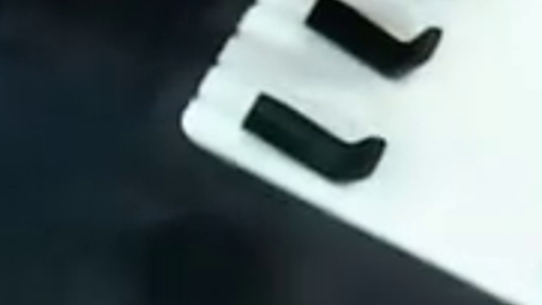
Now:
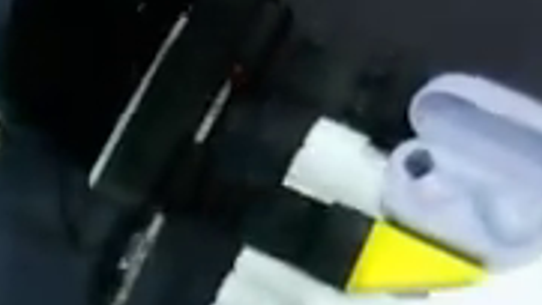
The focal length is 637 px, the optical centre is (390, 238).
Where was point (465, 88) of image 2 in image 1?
out of view
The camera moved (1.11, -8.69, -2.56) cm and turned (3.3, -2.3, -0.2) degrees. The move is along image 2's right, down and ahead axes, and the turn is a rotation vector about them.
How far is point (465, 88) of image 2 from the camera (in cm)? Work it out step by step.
Match in image 1: out of view, so can't triangulate
Depth by eye ≈ 15.7 cm
